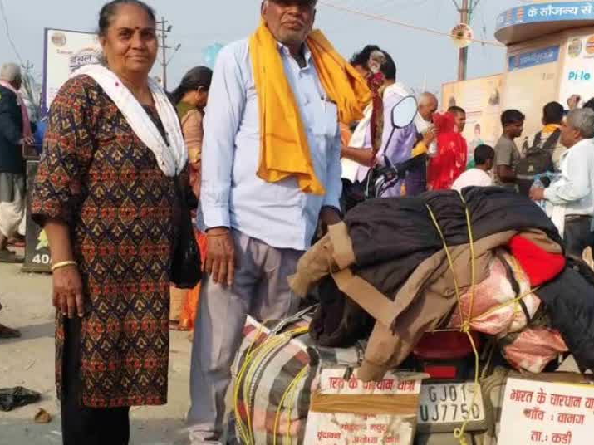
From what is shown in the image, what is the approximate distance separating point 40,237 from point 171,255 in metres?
4.49

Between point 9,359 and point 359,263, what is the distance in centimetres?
312

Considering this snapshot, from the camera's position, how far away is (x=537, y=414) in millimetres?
2189

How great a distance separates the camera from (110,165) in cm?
263

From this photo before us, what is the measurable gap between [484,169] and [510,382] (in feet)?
14.9

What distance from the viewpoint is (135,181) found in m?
2.66

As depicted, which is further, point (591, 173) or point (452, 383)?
point (591, 173)

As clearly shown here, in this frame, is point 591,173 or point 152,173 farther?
point 591,173

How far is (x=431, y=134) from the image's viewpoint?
6.68 meters

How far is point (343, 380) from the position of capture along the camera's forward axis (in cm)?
224

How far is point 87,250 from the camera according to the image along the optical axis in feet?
8.69

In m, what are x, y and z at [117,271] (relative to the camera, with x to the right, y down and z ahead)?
(-0.64, 0.18, 2.68)

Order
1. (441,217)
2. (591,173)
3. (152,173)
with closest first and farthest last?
1. (441,217)
2. (152,173)
3. (591,173)

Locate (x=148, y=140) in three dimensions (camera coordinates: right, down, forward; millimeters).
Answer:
(-525, -290, 2662)

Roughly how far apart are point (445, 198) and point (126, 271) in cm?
118

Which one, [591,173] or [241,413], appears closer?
[241,413]

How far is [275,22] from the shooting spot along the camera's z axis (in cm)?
285

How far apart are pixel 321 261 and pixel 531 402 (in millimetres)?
775

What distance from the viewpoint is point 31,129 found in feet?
25.6

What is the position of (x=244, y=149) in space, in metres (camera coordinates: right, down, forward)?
(-0.20, -0.28, 2.84)

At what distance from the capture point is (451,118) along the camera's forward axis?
7462 millimetres

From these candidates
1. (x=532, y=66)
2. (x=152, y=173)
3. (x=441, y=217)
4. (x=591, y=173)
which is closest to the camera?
(x=441, y=217)

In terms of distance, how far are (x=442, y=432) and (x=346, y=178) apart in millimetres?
2975
